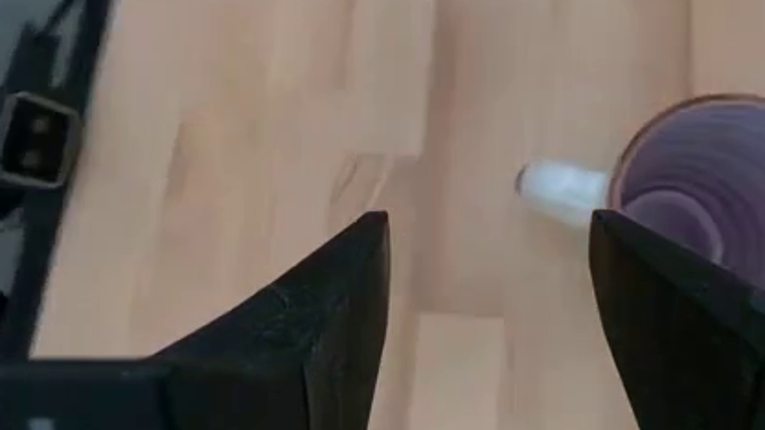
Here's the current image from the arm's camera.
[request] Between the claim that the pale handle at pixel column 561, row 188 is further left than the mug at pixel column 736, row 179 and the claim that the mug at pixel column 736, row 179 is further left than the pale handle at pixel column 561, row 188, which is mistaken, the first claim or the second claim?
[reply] The second claim.
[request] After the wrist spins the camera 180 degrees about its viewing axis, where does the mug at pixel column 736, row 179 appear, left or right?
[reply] Left.
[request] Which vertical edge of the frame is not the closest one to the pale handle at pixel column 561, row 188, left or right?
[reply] Left.
